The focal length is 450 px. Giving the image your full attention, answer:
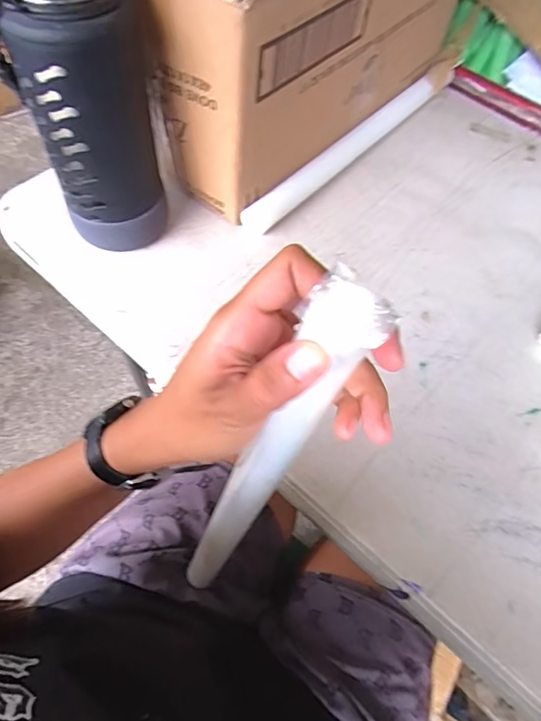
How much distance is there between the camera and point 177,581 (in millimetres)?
459

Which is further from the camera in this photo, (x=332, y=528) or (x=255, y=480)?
(x=332, y=528)

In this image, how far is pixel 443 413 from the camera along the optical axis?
40.8cm

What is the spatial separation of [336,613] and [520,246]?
45.7 cm

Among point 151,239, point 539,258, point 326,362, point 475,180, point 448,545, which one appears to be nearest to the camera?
point 326,362

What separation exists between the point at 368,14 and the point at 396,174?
0.176 m

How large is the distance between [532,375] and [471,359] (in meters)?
0.060

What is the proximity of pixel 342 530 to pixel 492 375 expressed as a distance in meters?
0.212

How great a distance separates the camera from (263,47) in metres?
0.353

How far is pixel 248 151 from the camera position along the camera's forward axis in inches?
16.79

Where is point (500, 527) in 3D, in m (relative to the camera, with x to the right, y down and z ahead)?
(0.185, 0.134, 0.363)

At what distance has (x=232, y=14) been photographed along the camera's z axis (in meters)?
0.322

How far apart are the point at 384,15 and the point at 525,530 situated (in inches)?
20.11

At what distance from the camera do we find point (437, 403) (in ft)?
1.352

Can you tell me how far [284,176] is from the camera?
0.499 meters

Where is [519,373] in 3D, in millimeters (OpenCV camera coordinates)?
(241, 13, 438)

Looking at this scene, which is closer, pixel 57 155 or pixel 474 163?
pixel 57 155

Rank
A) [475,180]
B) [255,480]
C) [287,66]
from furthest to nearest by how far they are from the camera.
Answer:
[475,180], [287,66], [255,480]

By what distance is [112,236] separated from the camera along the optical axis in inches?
17.31

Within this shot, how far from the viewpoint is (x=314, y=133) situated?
497mm

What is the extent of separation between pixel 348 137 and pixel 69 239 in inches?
13.96

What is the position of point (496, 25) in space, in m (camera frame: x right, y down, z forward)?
(0.364, -0.539, 0.727)

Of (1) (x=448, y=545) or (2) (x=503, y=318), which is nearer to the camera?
(1) (x=448, y=545)
